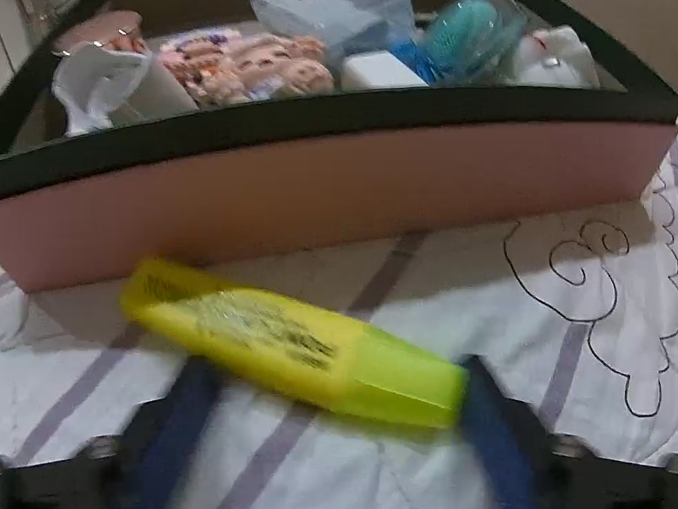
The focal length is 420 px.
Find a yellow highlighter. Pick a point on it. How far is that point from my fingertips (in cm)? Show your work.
Where the fingertips would meet: pixel (329, 361), depth ≈ 13.1 cm
Yellow highlighter: pixel (304, 351), depth ≈ 10.6 cm
Forward = object depth - fingertip depth = 10.6 - 13.1 = -2.5 cm
Right of the fingertips ≈ -0.6 cm
Down from the fingertips ≈ -0.9 cm
Total distance = sqrt(forward^2 + right^2 + down^2) = sqrt((-2.5)^2 + (-0.6)^2 + (-0.9)^2) = 2.7 cm
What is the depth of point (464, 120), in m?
0.116
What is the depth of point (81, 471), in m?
0.066
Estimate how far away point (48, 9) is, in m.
0.875
